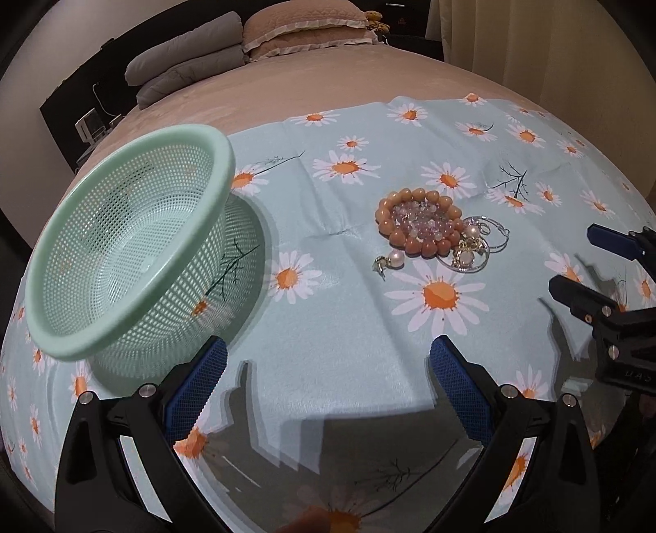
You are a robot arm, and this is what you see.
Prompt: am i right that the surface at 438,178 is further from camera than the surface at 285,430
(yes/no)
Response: Yes.

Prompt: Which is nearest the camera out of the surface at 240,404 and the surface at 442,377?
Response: The surface at 442,377.

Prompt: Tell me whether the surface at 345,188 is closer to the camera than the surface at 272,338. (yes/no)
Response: No.

